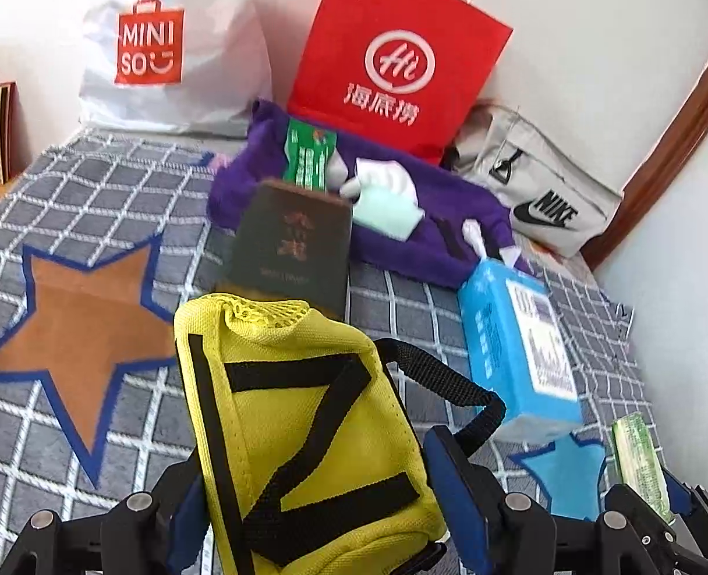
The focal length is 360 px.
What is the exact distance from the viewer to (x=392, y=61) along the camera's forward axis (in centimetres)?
37.9

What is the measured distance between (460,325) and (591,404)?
19.5cm

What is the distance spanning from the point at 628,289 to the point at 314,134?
0.720 metres

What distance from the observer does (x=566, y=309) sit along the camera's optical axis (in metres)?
0.466

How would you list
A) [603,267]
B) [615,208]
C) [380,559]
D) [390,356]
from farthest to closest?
[603,267] → [615,208] → [390,356] → [380,559]

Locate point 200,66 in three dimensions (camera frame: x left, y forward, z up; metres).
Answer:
(0.150, 0.297, 0.237)

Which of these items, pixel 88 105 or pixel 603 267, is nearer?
pixel 88 105

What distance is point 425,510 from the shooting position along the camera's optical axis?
9.5cm

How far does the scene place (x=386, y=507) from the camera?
9.7 centimetres

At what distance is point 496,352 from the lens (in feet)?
0.885

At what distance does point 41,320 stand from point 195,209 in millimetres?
169

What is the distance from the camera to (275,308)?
121mm

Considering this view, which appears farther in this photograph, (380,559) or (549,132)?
(549,132)

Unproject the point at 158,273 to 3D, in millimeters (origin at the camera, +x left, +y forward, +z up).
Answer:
(147, 244, 14)

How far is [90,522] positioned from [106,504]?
0.121 m

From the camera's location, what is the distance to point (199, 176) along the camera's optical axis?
33.7 centimetres

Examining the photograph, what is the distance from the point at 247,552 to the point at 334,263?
0.586 ft

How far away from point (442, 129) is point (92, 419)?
49.7 centimetres

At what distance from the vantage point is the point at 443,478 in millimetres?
89

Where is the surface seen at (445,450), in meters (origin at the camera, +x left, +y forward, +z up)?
(-0.027, 0.093, -0.046)

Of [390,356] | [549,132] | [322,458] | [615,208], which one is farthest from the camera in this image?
[615,208]

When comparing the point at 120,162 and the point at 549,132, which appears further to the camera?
the point at 549,132

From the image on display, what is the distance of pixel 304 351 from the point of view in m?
0.120
